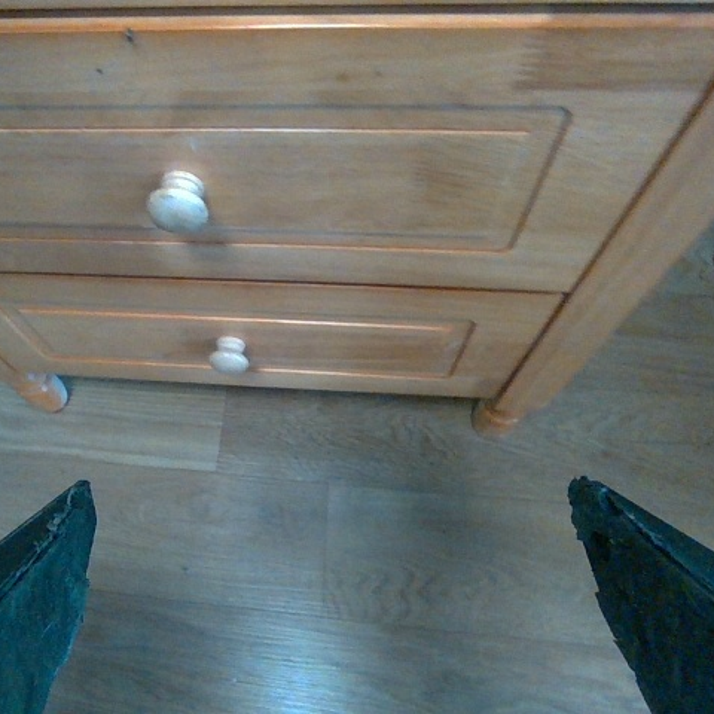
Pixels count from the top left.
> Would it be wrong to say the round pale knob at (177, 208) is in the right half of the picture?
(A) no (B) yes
B
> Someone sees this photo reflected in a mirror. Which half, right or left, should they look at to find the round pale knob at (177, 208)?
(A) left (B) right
B
